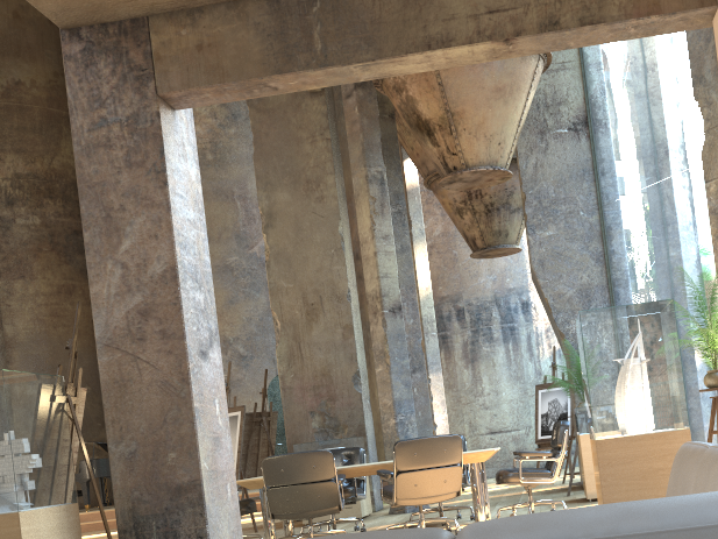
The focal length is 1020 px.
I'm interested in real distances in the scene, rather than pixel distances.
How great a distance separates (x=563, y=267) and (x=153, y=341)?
717cm

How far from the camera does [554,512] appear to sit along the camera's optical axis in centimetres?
129

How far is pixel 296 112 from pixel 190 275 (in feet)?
24.6

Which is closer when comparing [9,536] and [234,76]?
[9,536]

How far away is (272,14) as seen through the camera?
7055mm

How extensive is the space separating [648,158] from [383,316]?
120ft

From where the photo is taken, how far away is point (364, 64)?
22.7ft

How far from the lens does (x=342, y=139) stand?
72.8 ft

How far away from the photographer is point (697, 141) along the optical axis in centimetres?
1538

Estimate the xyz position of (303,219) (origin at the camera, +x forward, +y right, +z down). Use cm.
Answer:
(1410, -74, -65)

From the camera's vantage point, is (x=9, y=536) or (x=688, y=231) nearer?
(x=9, y=536)

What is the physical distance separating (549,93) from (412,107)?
8.78 feet

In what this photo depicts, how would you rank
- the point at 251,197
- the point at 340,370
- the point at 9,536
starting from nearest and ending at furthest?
the point at 9,536 < the point at 340,370 < the point at 251,197

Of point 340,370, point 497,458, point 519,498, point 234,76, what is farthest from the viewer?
point 497,458

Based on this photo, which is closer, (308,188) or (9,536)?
(9,536)

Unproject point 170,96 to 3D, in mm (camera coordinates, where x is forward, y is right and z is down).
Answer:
(7156, -1233, -1123)

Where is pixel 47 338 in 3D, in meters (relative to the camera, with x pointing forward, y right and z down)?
(22.23, -6.54, 1.49)

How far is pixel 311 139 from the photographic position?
46.8ft

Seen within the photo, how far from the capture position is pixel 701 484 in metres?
2.78

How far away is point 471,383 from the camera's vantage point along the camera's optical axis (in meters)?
19.8

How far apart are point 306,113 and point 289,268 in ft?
6.86

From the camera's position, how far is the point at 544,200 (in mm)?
13036

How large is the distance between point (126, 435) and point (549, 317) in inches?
310
